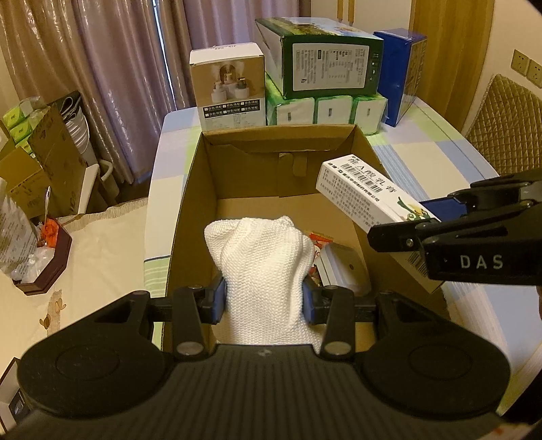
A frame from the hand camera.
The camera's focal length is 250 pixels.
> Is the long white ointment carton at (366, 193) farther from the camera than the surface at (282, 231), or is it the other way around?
the long white ointment carton at (366, 193)
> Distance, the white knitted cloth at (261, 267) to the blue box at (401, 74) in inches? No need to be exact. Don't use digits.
twenty-two inches
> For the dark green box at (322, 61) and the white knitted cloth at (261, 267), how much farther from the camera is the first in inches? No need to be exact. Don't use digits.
ten inches
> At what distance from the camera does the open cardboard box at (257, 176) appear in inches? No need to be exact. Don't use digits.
fifteen inches
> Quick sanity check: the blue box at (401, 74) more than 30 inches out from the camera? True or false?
false
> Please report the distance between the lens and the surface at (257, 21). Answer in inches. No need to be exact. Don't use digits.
nineteen inches
